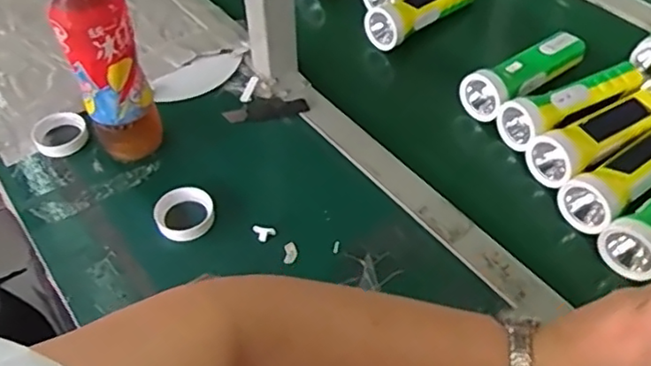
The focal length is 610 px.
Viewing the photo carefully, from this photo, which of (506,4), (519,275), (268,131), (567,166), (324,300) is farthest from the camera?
(506,4)

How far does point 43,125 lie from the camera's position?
2.181 ft

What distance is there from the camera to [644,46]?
70.7 centimetres

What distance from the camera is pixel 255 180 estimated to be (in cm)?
61.2

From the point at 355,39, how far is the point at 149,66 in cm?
28.2

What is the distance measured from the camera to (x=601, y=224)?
55.3 cm

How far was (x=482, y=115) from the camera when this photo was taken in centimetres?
66.6

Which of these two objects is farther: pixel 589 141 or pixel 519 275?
pixel 589 141

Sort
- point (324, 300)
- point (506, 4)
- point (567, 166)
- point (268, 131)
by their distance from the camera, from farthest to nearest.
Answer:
point (506, 4) > point (268, 131) > point (567, 166) > point (324, 300)

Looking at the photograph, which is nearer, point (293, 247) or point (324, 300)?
point (324, 300)

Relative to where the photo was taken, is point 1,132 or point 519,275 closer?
point 519,275

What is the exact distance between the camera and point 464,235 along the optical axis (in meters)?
0.569

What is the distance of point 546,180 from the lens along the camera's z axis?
599mm

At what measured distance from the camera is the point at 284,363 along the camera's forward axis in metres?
0.365

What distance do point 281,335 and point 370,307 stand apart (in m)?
0.057

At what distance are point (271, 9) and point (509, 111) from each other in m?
0.277

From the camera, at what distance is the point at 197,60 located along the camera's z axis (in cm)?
74.9

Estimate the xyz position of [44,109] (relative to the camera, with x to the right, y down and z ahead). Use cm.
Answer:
(-32.1, -8.5, 69.9)

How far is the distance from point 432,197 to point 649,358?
0.956 feet

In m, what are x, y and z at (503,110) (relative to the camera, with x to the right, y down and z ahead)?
(0.188, -0.077, 0.644)

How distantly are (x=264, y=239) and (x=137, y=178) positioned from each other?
0.159 metres

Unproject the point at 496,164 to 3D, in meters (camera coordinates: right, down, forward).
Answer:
(0.194, -0.021, 0.691)

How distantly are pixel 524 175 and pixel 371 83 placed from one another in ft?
0.813
